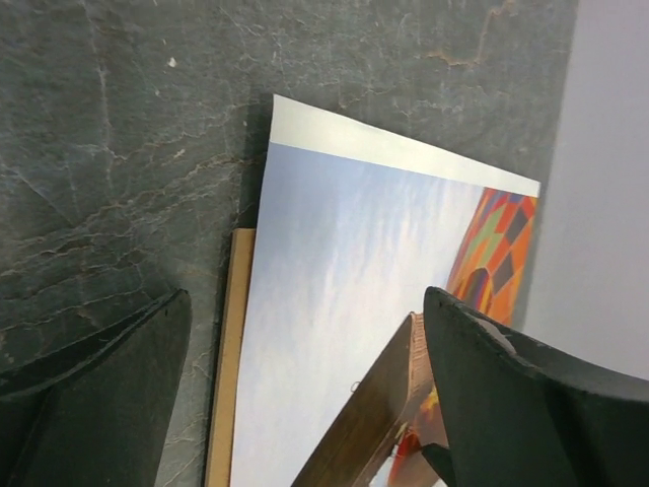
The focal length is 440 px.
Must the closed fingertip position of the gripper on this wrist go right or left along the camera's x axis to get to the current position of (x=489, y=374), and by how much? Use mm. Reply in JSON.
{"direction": "right", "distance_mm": 42}

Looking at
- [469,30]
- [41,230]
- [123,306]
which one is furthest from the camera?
[469,30]

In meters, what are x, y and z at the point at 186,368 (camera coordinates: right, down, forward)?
(-0.050, 0.046, 0.157)

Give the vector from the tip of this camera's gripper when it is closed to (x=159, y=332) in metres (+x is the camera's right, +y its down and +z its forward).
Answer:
(-0.038, 0.005, -0.032)

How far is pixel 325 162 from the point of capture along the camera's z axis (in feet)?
0.646

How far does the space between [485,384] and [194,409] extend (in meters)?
0.112

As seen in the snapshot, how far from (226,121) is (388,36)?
0.370 feet

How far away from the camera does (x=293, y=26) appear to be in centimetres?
16.9

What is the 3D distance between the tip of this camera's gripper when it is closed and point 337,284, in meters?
0.072

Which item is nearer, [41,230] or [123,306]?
[41,230]

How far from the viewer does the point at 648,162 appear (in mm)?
512

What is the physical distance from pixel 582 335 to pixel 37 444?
2.098 ft

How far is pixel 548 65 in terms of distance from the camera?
0.448 meters

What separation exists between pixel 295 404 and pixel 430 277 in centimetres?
14.0

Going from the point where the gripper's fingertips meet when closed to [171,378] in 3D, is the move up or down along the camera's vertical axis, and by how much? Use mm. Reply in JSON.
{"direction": "down", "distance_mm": 21}

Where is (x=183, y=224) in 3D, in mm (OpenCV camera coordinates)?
(-48, -6, 146)

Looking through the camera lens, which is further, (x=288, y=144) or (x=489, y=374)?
(x=288, y=144)

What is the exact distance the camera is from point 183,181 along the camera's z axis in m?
0.143

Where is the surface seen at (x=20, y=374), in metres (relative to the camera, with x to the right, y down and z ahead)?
(-0.056, 0.024, 0.078)

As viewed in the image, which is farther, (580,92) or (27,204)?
(580,92)

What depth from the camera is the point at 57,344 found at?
120 mm

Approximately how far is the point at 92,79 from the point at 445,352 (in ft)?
0.400

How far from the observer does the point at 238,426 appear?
182 mm

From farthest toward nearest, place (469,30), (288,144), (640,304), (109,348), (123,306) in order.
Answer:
(640,304), (469,30), (288,144), (123,306), (109,348)

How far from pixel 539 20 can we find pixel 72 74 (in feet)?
1.387

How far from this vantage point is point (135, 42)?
0.402 feet

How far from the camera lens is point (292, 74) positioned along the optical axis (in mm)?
173
